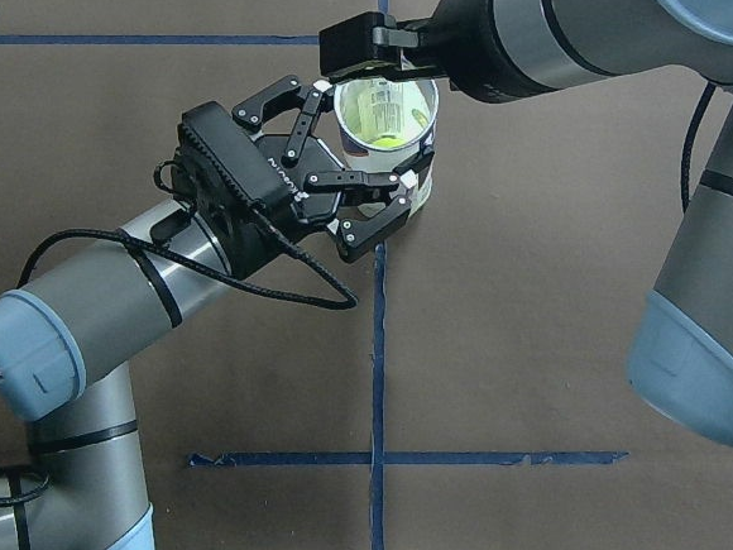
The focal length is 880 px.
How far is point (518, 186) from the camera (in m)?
0.844
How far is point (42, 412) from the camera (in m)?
0.538
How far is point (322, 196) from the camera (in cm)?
62.3
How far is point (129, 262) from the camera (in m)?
0.549
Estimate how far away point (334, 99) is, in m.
0.651
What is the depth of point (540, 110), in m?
0.872
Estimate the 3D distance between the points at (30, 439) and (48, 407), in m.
0.102
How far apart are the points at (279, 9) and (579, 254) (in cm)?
38.7
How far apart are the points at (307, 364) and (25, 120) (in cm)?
36.6
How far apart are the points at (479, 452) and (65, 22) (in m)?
0.581
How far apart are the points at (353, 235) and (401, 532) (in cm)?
29.1
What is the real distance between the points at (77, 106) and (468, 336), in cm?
43.7
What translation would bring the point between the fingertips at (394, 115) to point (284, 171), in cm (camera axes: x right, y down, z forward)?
-7.8, 4.1, -5.3
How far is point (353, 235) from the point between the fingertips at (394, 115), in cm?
11.5
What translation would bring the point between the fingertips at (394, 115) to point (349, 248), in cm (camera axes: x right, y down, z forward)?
-3.1, 9.4, -6.8
